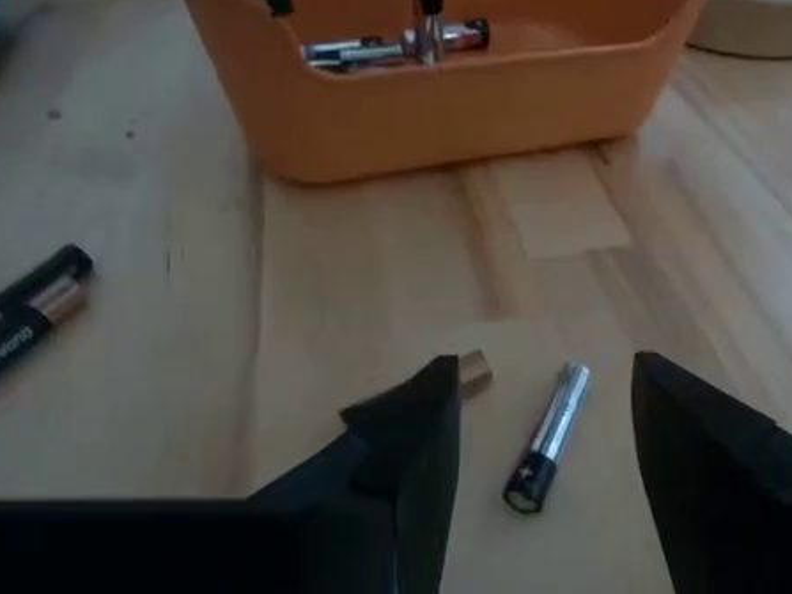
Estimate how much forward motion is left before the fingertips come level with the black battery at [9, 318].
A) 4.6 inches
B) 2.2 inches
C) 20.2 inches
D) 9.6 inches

B

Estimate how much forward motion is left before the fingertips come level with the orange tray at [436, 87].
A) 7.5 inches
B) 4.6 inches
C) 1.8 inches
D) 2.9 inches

B

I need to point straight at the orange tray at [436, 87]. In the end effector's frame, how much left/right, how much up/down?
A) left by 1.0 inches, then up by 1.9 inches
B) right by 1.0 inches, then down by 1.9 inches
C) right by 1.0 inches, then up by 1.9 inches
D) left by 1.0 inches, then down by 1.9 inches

A

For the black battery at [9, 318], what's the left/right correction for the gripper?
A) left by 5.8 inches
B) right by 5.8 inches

A

